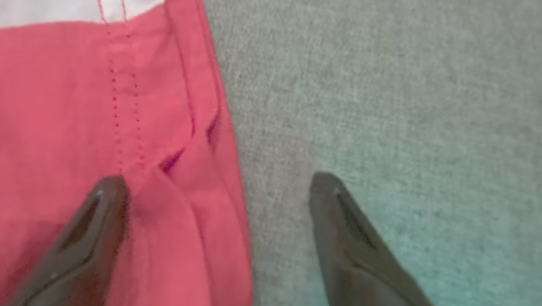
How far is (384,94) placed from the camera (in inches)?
4.60

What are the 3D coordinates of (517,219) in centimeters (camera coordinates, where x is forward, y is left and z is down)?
(10.8, -5.4, 1.5)

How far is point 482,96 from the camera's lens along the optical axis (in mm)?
121

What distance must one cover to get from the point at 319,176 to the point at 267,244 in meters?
0.02

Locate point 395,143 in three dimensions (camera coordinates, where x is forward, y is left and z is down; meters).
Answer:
(0.111, -0.028, -0.002)

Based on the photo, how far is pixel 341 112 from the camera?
0.371ft

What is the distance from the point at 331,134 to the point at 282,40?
29mm

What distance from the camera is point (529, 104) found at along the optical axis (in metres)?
0.12

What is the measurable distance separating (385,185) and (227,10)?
0.06 metres

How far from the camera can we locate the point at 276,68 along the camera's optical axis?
0.12 m

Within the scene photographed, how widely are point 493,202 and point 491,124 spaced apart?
0.02 m

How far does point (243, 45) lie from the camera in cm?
11.8

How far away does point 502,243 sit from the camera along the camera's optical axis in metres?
0.10

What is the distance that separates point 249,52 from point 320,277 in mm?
57

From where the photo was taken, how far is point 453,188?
10.9cm

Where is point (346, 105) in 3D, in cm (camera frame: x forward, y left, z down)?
(11.4, -1.8, -1.1)

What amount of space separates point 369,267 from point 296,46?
0.06 metres

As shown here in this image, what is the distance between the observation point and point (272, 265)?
9.5cm
